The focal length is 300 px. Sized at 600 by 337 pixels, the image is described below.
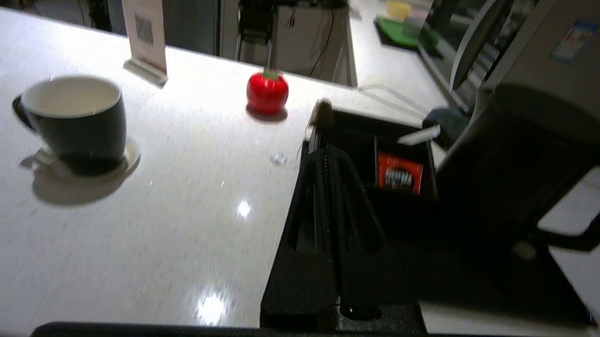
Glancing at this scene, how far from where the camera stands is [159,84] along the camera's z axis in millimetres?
559

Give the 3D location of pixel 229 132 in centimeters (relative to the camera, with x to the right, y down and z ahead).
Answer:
(-11.7, -6.1, 49.2)

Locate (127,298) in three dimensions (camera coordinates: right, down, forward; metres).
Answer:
(-0.162, 0.120, 0.277)

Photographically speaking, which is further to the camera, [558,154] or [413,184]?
[413,184]

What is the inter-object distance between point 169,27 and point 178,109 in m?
1.314

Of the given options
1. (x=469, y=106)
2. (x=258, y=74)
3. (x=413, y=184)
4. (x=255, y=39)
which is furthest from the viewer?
(x=255, y=39)

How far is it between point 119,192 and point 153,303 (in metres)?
0.156

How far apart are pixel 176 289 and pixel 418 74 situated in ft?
2.688

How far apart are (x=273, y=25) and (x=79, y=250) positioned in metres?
1.267

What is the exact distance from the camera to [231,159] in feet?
1.459

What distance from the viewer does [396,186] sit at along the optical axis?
400 mm

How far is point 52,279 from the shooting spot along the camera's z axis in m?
0.278

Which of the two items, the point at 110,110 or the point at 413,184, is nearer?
the point at 110,110

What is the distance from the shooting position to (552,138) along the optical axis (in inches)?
11.11

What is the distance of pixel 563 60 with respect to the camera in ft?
1.802

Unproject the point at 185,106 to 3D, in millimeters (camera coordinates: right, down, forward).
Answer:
(-202, -110, 522)

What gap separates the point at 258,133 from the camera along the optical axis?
1.652 feet

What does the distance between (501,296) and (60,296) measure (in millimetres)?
455

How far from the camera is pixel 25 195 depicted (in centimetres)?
33.8

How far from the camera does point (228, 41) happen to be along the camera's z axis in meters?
1.697

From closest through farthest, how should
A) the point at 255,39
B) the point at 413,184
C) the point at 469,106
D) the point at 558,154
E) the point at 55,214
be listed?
1. the point at 558,154
2. the point at 55,214
3. the point at 413,184
4. the point at 469,106
5. the point at 255,39

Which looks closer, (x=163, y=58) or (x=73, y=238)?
(x=73, y=238)

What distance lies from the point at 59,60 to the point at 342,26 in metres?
1.331
